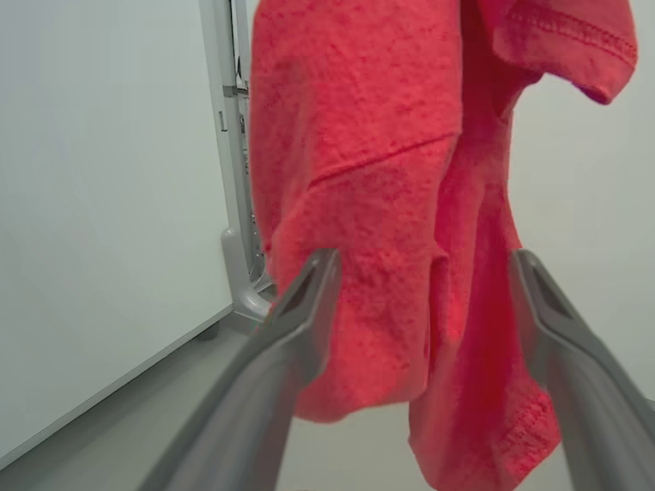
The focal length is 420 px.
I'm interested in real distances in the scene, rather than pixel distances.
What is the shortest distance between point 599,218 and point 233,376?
66.1cm

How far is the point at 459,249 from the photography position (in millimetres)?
135

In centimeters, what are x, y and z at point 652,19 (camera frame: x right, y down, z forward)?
(40.8, -28.8, 45.2)

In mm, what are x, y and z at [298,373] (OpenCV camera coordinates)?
(-5, 26, 88)

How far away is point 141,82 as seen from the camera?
0.65 meters

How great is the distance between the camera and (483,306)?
143 mm

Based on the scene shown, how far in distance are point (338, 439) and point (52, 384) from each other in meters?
0.43

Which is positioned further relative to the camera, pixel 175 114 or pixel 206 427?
pixel 175 114

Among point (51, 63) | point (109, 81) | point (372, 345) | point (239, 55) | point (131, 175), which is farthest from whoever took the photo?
point (239, 55)

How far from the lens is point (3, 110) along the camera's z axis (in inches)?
21.05

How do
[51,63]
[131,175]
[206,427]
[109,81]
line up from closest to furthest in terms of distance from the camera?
1. [206,427]
2. [51,63]
3. [109,81]
4. [131,175]

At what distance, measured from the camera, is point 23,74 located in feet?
1.77

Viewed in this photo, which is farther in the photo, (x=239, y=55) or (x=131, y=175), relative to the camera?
(x=239, y=55)

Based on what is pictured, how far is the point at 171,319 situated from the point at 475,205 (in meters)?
0.77

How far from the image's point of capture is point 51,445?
0.77m

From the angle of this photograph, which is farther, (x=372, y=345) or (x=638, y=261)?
(x=638, y=261)

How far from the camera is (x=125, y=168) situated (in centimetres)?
67.4

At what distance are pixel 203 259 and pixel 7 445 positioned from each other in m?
0.37

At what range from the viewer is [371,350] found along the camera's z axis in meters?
0.12

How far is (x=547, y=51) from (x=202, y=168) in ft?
2.38

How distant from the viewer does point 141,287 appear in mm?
752

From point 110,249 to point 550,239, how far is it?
2.222ft

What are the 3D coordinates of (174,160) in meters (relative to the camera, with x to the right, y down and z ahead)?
(-0.243, -0.138, 0.735)
